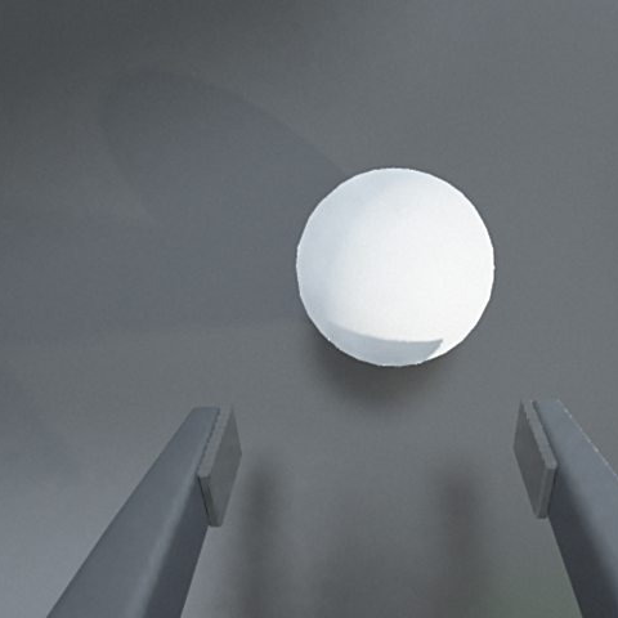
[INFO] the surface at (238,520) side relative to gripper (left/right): left
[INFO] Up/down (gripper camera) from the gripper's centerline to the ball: up
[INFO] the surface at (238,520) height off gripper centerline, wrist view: 0.04 m down
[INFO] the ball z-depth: 0.13 m
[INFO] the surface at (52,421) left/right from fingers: 0.10 m to the left
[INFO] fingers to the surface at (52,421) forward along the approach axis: 0.03 m
